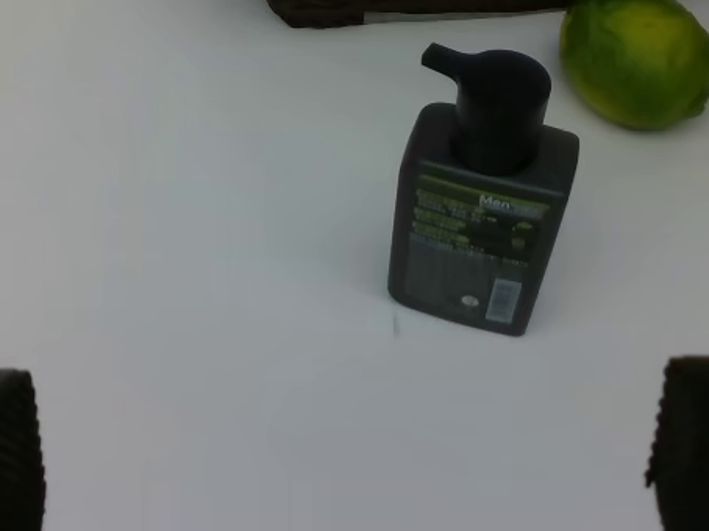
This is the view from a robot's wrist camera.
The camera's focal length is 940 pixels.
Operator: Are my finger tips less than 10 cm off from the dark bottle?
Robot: no
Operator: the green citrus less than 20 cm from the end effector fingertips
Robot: no
